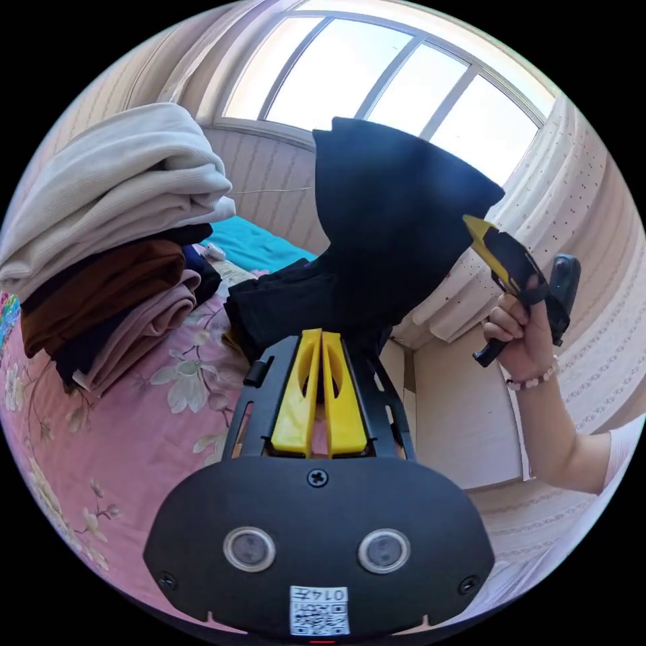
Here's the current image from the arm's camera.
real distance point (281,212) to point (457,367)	164.5 cm
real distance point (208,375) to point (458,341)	147.3 cm
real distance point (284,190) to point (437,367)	169.5 cm
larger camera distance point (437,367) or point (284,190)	point (437,367)
